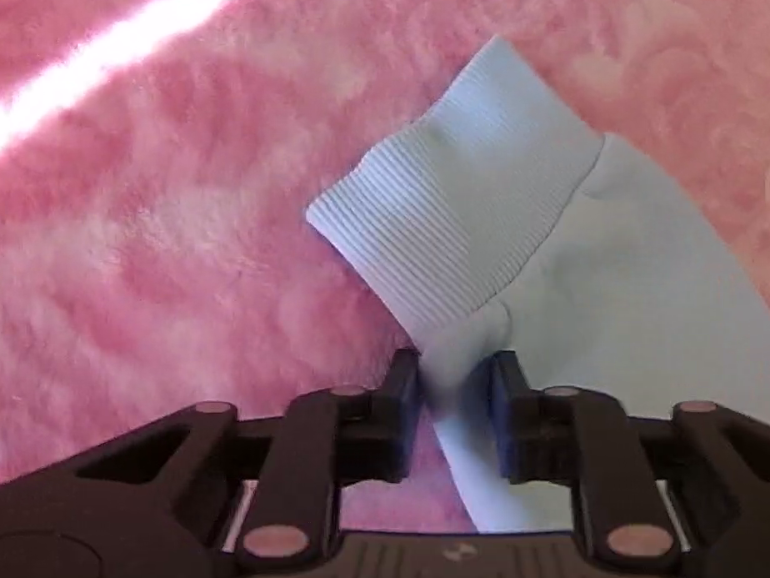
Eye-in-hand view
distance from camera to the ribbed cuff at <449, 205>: 17.2 centimeters
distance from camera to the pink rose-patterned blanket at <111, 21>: 14.8 centimeters
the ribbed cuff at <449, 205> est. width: 5.1 centimeters
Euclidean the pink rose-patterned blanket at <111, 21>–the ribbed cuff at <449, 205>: 10.9 centimeters
